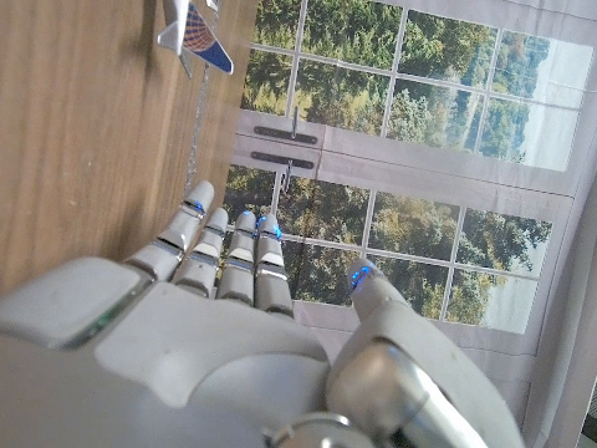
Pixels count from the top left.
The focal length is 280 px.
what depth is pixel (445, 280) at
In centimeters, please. Roughly 59.5 centimeters from the viewpoint.
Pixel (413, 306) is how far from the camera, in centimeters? About 58.9 centimeters.
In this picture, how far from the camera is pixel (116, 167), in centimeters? It's roughly 14.2 centimeters from the lens.
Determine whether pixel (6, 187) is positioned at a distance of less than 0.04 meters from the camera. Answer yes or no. no
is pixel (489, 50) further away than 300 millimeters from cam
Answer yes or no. yes
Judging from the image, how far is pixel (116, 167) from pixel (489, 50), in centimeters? It's about 69.6 centimeters.
